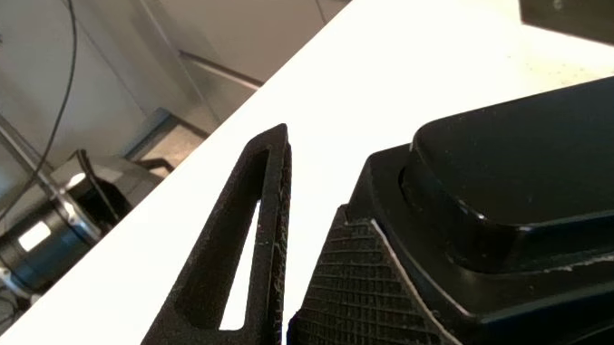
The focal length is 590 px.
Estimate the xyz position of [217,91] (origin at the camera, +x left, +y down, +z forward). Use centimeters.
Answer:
(20.0, -18.0, 133.3)

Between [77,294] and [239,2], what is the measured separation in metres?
0.64

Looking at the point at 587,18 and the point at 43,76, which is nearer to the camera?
the point at 587,18

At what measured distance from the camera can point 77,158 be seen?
1.46m

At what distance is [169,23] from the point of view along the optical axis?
121.9 cm

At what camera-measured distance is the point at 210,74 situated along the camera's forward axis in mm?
1281

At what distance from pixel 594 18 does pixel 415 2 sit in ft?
0.51

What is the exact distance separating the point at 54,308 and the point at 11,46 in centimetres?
105.7

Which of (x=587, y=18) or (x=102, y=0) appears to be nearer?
(x=587, y=18)

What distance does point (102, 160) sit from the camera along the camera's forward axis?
1.49m

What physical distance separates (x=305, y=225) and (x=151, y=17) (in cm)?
99.2

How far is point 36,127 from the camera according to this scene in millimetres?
1409

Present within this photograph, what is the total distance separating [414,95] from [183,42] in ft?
2.94

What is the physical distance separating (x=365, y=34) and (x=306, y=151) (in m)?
0.13

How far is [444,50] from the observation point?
0.46m

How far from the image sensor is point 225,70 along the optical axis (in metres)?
1.20

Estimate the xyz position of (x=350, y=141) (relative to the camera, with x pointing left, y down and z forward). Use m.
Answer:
(-0.032, -0.022, 0.429)

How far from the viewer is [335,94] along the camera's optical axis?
1.535ft

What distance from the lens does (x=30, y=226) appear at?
41.10 inches

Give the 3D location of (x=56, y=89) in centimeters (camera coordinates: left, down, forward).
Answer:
(59.3, -19.7, 141.7)
